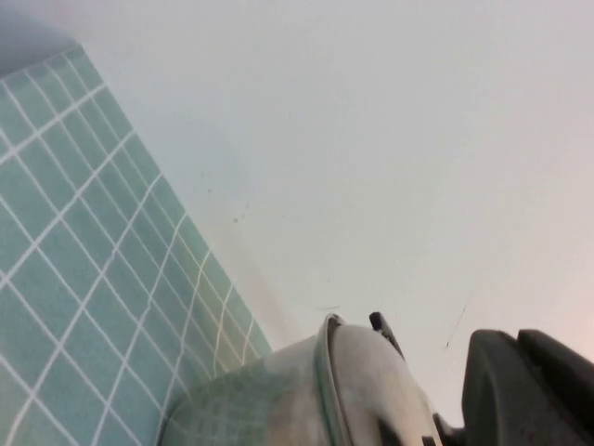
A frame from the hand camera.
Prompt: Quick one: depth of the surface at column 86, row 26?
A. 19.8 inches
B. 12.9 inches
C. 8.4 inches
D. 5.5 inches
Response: A.

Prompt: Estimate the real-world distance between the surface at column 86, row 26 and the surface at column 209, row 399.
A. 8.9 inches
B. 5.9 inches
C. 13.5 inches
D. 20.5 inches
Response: C.

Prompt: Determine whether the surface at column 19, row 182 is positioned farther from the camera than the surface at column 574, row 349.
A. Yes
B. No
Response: B.

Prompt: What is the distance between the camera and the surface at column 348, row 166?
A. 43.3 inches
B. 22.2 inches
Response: B.

